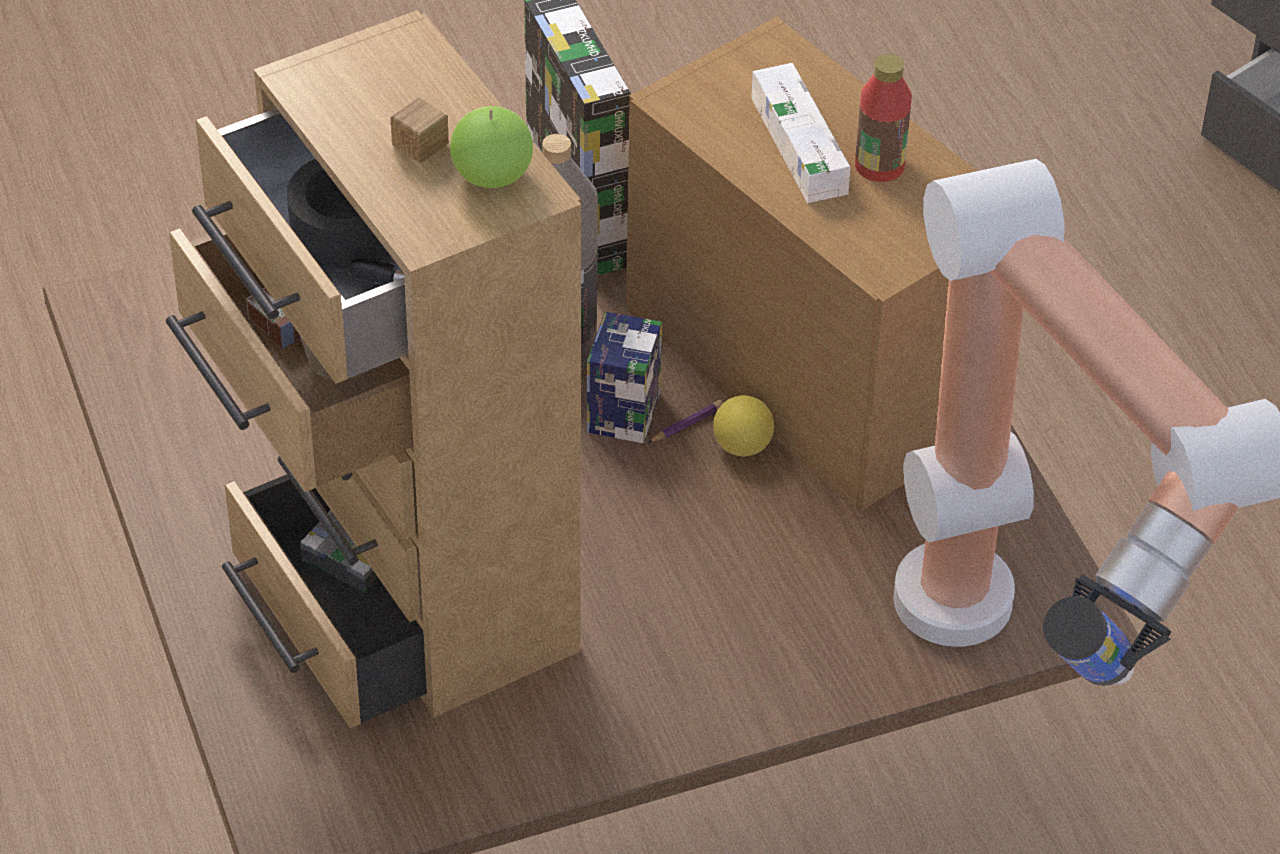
What's the spatial distance between the box at column 624, row 377 and the plug at column 375, row 271? Roughly is fine.
about 0.6 meters
How much distance separates the camera from the box at column 624, row 377? Roughly is fine.
about 3.5 meters
Which is closer to where the photo was taken from, the point at column 625, row 261 or the plug at column 375, row 271?
the plug at column 375, row 271
Looking at this photo, is the point at column 19, row 221 or the point at column 748, row 345 farther from where the picture was taken?
the point at column 19, row 221
How far does the camera sit from the point at column 622, row 415? Roughly is fine.
about 3.6 meters
